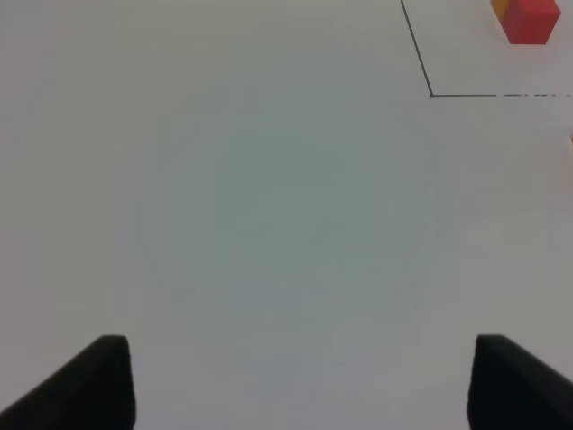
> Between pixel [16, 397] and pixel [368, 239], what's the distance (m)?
I'd say 0.258 meters.
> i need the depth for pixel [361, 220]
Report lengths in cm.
It's roughly 43.0 centimeters from the lens.
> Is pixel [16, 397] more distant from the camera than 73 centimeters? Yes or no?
no
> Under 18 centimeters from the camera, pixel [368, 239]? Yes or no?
no
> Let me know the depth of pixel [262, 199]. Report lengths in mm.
I'd estimate 439 millimeters.
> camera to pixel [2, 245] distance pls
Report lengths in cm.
Looks like 40.1 centimeters.
